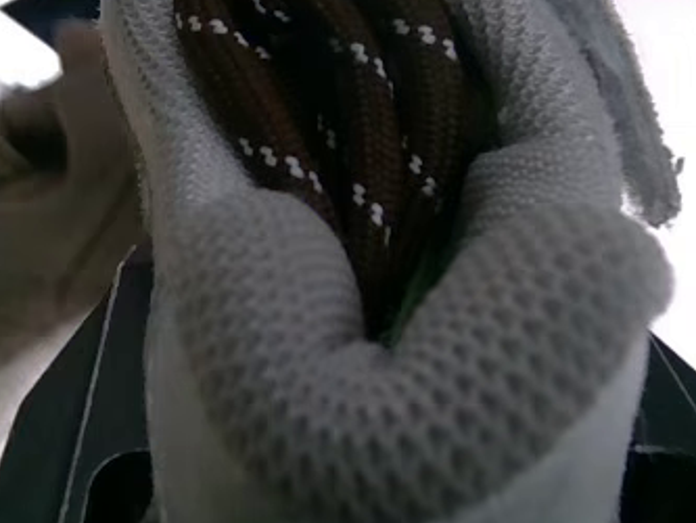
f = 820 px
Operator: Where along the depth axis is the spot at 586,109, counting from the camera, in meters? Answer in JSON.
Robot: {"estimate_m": 0.064}
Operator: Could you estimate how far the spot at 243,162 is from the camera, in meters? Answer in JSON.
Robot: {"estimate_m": 0.062}
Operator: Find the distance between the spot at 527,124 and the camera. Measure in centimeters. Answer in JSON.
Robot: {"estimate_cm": 6.4}
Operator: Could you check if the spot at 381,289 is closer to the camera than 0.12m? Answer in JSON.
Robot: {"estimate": true}
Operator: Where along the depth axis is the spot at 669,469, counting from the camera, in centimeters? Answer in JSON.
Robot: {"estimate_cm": 7.0}
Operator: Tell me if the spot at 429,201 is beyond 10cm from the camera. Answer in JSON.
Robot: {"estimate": false}
